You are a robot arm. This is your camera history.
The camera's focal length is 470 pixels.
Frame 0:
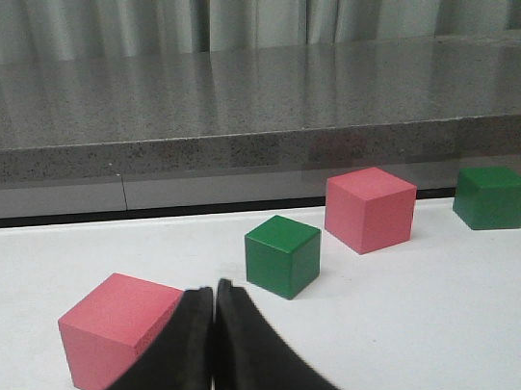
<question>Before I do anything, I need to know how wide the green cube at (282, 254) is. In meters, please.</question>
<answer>0.063 m.</answer>
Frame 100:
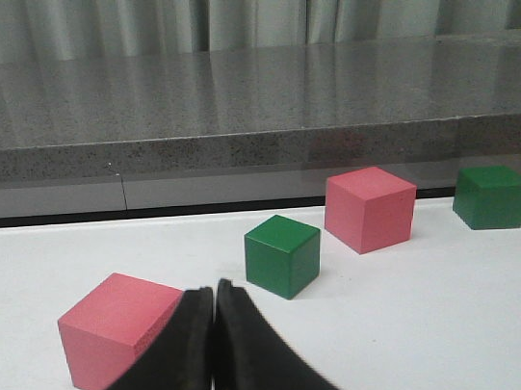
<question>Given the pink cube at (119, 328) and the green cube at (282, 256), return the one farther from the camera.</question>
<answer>The green cube.</answer>
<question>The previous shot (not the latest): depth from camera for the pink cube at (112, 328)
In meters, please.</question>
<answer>0.294 m.</answer>
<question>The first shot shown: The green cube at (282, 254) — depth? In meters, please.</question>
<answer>0.381 m.</answer>
